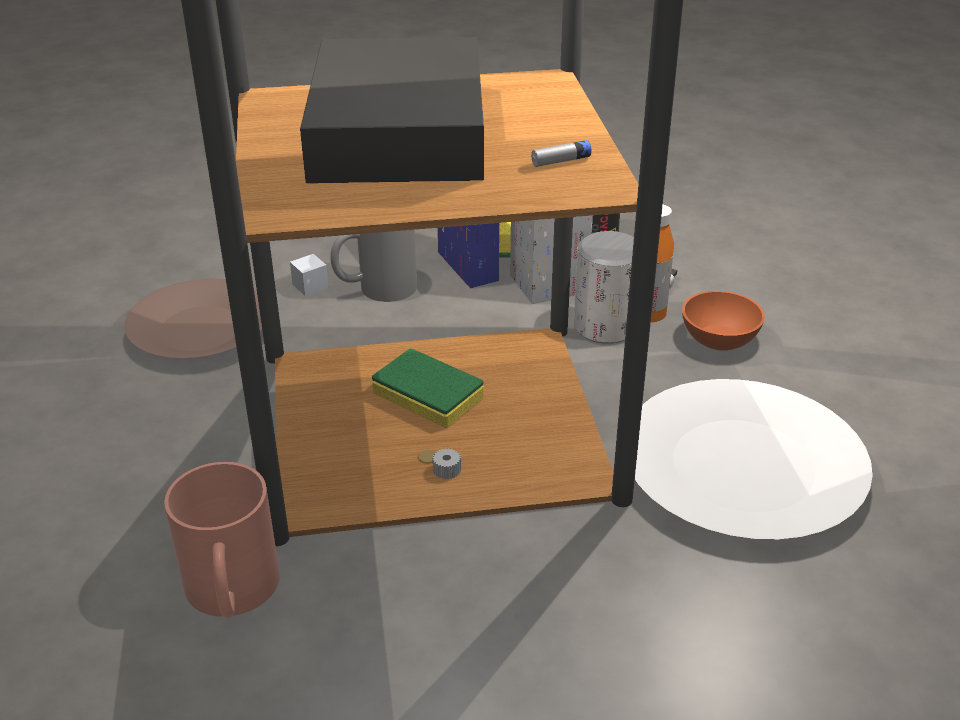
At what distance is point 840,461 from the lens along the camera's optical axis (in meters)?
1.107

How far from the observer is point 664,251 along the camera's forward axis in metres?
1.273

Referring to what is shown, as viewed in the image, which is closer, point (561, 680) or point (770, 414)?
point (561, 680)

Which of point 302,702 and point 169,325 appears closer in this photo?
point 302,702

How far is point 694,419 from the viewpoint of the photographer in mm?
1169

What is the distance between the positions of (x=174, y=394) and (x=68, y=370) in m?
0.135

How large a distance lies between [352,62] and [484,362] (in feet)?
1.253

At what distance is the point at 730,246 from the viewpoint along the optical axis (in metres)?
1.470

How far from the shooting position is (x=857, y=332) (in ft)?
4.294

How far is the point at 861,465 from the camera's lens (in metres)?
1.094

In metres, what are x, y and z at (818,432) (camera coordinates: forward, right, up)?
(1.144, 0.343, -0.074)

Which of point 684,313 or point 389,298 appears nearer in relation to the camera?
point 684,313

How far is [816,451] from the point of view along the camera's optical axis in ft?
3.699

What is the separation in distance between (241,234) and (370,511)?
1.073 ft

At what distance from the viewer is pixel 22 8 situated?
7.349 feet

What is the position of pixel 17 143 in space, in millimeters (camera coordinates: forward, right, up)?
(1733, -710, 333)

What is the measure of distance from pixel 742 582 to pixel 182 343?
678 millimetres

